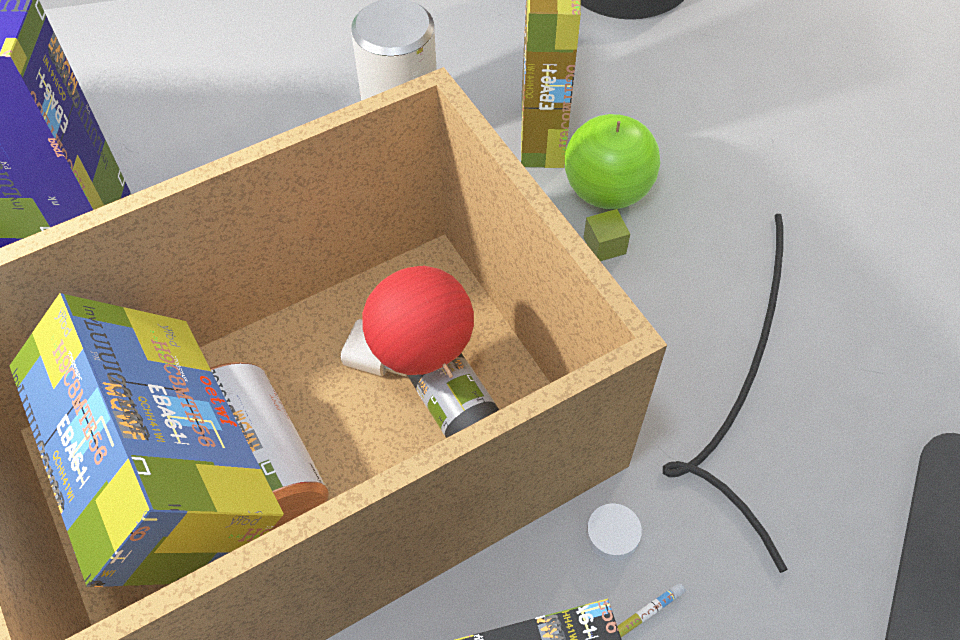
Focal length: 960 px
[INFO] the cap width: 4 centimeters
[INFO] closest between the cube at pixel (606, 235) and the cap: The cap
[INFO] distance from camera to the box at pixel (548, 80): 75 centimeters
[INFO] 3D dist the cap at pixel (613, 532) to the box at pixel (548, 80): 35 centimeters
